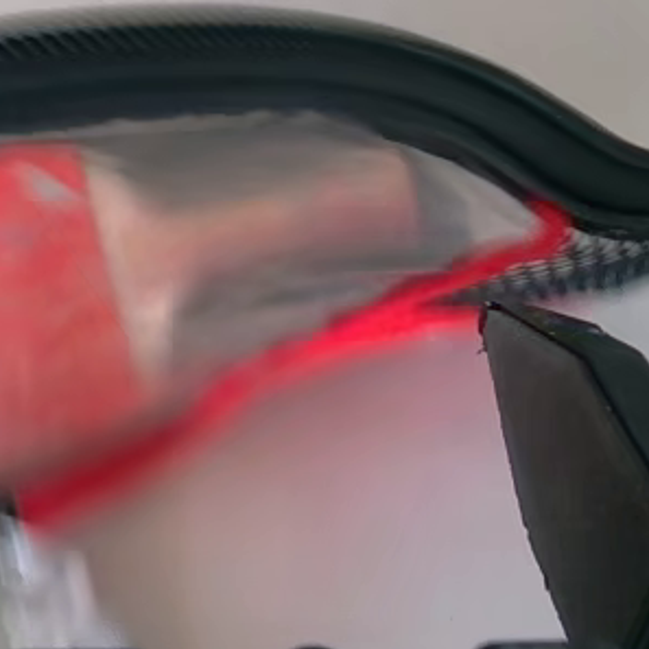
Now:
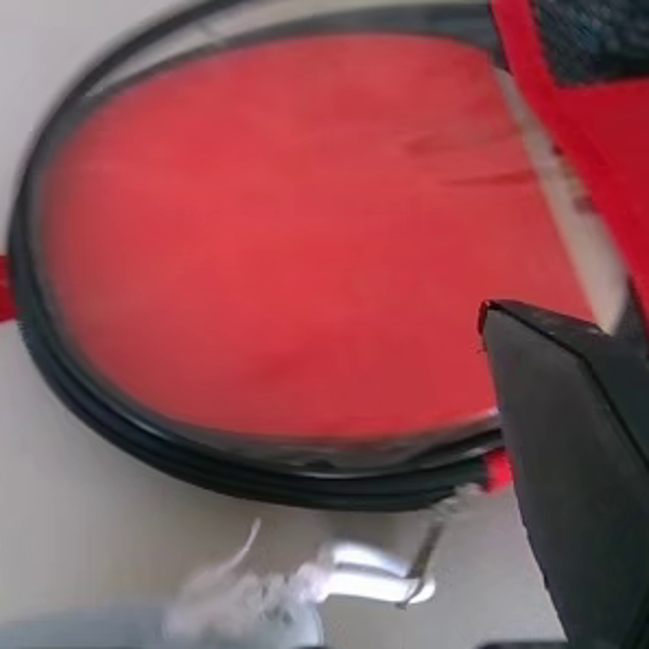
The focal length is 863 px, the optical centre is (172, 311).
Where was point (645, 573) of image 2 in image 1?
on the gripper
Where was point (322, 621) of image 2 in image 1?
out of view
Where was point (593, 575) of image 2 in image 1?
on the gripper
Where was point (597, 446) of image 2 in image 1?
on the gripper
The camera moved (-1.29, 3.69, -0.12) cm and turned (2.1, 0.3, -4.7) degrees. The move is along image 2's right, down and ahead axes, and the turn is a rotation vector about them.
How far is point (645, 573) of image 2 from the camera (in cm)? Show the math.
Same point in image 1: it moves with the camera, so can't triangulate
Depth by eye ≈ 7.8 cm
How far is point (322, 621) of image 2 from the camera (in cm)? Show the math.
Same point in image 1: out of view, so can't triangulate
Depth by eye ≈ 20.9 cm
